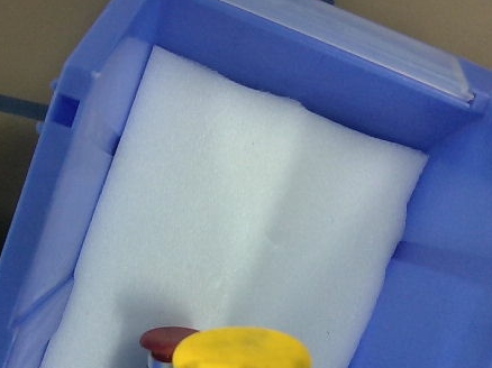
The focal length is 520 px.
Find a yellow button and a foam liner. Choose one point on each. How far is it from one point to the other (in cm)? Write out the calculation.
Yellow button: at (240, 365), depth ~ 14.9 cm
Foam liner: at (248, 210), depth ~ 30.3 cm
Difference across the image ~ 5.6 cm
Depth difference = 30.3 - 14.9 = 15.4 cm
Total distance = sqrt(difference across the image**2 + depth difference**2) = sqrt(5.6**2 + 15.4**2) = 16.4 cm
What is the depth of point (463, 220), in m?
0.259
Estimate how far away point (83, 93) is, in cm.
18.5
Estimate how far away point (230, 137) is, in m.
0.297
